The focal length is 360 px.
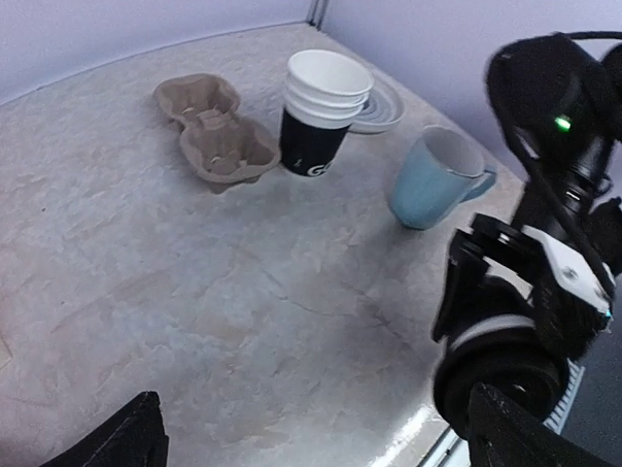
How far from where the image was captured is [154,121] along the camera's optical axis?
0.45 m

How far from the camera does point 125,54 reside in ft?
1.80

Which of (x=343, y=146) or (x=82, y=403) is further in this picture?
(x=343, y=146)

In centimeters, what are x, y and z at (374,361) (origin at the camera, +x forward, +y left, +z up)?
(32.5, -5.9, -12.0)

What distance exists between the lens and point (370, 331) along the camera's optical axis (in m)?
0.34

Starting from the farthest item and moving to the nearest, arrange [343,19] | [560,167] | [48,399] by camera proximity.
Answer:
[343,19] → [48,399] → [560,167]

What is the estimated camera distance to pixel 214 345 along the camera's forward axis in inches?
11.77

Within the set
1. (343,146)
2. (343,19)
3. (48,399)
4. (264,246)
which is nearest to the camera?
(48,399)

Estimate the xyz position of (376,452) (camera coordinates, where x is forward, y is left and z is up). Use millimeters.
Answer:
(272, -56, -188)

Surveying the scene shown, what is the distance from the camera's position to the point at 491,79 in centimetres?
19.4

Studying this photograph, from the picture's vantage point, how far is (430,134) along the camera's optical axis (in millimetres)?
383

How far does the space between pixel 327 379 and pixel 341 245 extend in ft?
0.49

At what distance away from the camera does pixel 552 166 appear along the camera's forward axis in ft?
0.69

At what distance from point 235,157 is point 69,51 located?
1.237ft

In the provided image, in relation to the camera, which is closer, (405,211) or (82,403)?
(82,403)

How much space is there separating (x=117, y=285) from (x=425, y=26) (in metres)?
0.72

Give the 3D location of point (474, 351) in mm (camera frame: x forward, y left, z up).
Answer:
(192, -96, -69)

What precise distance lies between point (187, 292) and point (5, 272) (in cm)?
20.0

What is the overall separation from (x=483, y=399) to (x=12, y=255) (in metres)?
0.41

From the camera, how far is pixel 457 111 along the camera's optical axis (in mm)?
697

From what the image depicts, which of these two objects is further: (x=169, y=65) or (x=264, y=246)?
(x=169, y=65)

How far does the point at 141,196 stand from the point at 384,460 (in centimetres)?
35.9

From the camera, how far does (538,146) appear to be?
200 millimetres
